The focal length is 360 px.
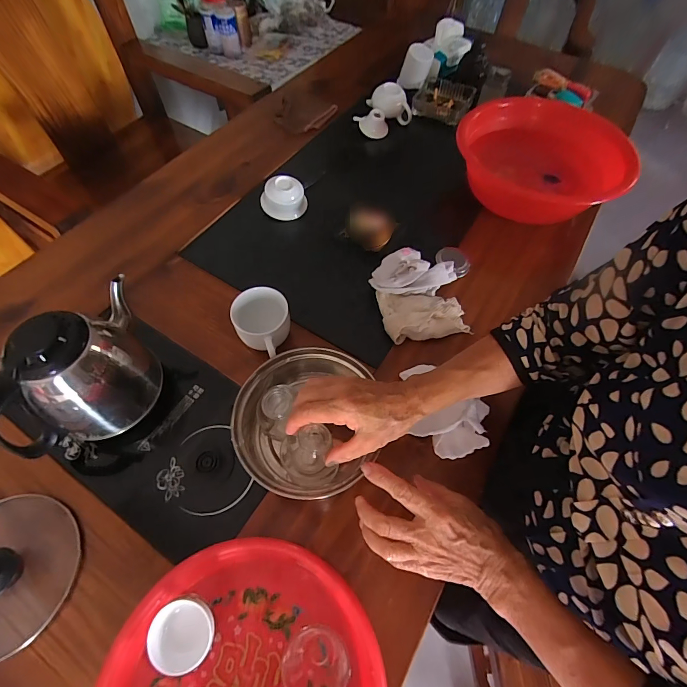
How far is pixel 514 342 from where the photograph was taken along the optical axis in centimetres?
36.2

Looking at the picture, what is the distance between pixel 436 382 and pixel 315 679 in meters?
0.306

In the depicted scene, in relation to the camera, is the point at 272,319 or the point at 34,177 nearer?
the point at 272,319

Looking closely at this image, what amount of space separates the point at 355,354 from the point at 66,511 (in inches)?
15.62

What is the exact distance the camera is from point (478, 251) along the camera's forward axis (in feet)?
2.047

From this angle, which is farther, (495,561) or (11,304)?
(11,304)

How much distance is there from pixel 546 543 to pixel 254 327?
1.298ft

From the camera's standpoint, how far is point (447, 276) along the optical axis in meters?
0.555

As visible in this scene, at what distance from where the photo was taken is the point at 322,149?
2.511 feet

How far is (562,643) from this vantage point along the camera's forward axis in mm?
271

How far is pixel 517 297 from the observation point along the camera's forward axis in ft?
1.988

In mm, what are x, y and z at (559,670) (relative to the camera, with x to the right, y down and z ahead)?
(162, 245, 269)

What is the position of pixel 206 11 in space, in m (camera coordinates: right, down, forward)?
(-0.448, -1.083, 1.171)

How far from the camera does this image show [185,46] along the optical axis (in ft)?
4.051

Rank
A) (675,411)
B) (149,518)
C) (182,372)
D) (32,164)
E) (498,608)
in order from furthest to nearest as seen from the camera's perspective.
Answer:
(32,164), (182,372), (149,518), (498,608), (675,411)

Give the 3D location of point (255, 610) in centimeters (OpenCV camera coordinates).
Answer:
(-9.2, 27.7, 37.2)

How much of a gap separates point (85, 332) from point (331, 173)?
0.548 m

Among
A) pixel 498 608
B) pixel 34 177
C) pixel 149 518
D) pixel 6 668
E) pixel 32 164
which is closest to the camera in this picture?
pixel 498 608

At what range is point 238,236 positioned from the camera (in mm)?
631

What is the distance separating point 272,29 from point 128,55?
512mm

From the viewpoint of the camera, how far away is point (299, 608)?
373 mm

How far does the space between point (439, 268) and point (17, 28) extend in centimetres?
125.6
